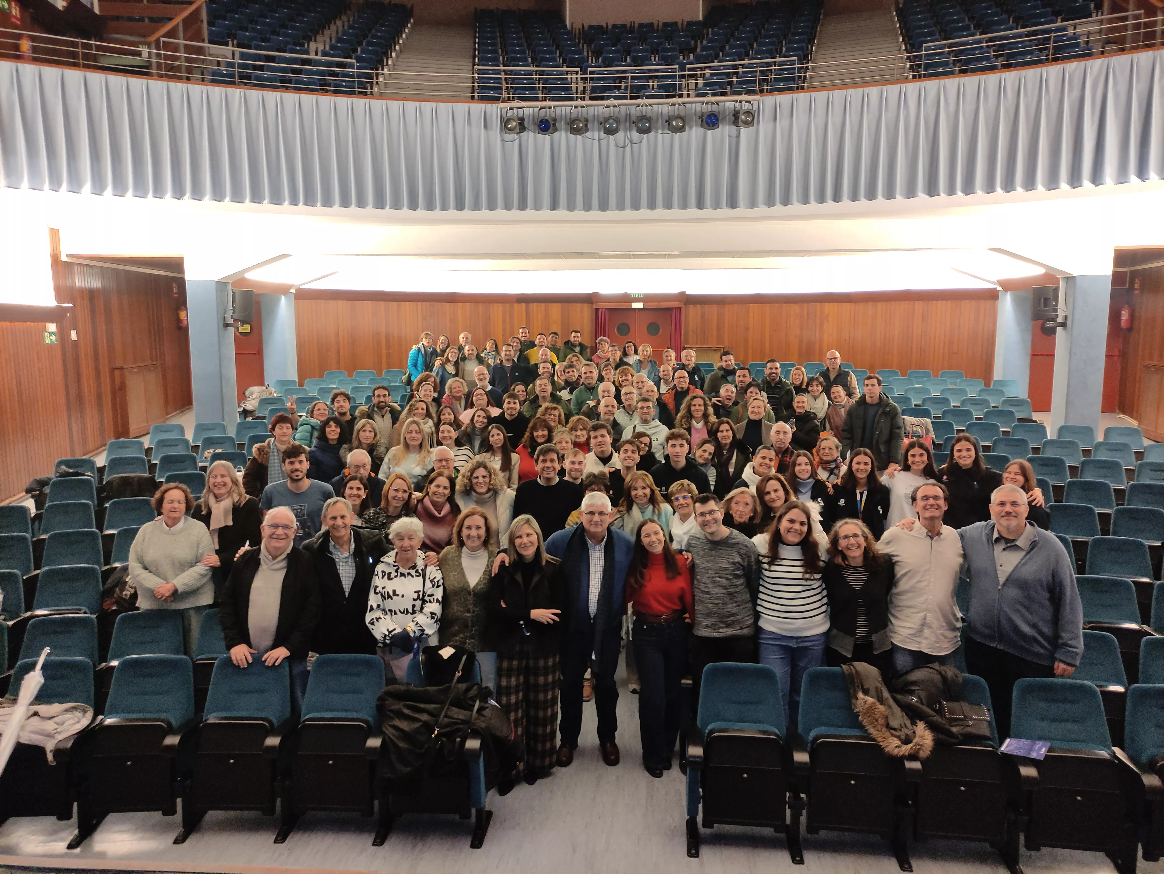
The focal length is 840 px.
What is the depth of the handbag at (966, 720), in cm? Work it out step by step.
Endpoints: (935, 708), (988, 712)
Real span: about 28.3 cm
Span in the image = sqrt((988 - 935)^2 + (712 - 708)^2) = 53 px
Distance = focal length * real span / span in the image = 840 * 28.3 / 53 = 448.5 cm
